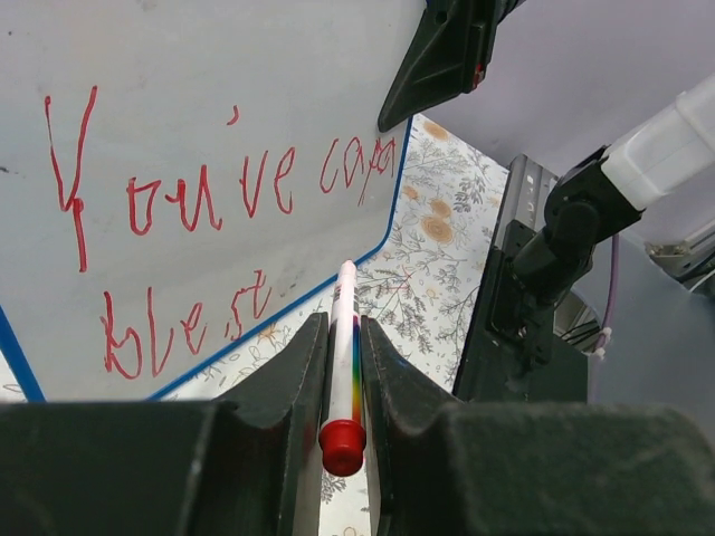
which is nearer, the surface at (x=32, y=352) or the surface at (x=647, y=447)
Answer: The surface at (x=647, y=447).
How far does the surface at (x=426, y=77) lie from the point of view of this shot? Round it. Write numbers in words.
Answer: Thirty-one centimetres.
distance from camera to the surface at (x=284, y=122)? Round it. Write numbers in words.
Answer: Twenty-four centimetres.
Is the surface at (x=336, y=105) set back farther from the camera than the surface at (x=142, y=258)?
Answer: Yes.
